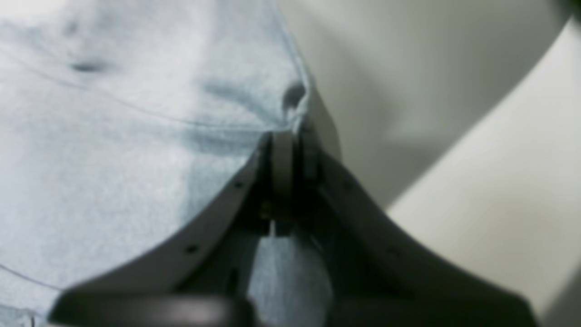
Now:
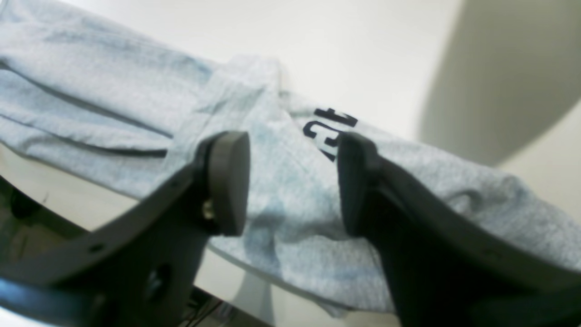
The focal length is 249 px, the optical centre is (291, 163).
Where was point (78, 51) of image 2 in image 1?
out of view
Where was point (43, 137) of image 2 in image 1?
out of view
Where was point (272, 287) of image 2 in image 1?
out of view
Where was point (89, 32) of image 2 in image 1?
out of view
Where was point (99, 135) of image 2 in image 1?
out of view
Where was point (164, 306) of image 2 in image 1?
on the gripper
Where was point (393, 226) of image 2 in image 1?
on the gripper
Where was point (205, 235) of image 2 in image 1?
on the gripper
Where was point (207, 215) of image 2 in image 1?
on the gripper
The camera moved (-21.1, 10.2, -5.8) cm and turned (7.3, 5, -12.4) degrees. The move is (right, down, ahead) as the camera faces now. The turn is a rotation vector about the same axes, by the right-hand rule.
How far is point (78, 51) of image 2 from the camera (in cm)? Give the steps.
Same point in image 1: out of view, so can't triangulate
Estimated depth ≈ 24.4 cm
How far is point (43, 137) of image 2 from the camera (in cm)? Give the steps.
Same point in image 1: out of view, so can't triangulate
Estimated depth ≈ 23.5 cm
